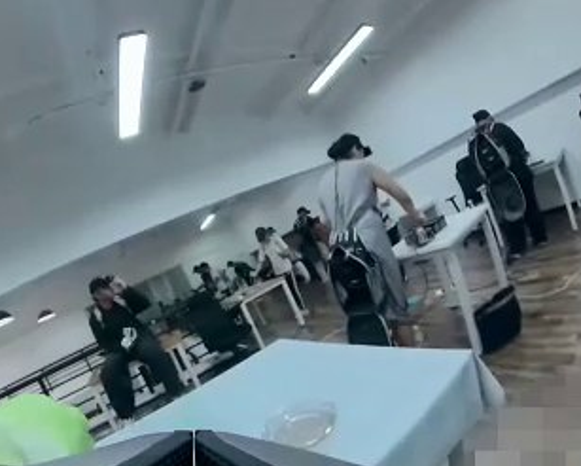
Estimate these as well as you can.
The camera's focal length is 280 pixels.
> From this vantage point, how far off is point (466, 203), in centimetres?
Roughly 424.3 centimetres
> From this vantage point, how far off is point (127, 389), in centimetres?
Roughly 187.9 centimetres
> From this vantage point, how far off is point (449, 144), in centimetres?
Roughly 428.8 centimetres
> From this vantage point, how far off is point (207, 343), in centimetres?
Roughly 277.3 centimetres
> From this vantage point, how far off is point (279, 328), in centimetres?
Roughly 395.9 centimetres
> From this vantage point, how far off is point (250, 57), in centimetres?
Roughly 346.5 centimetres
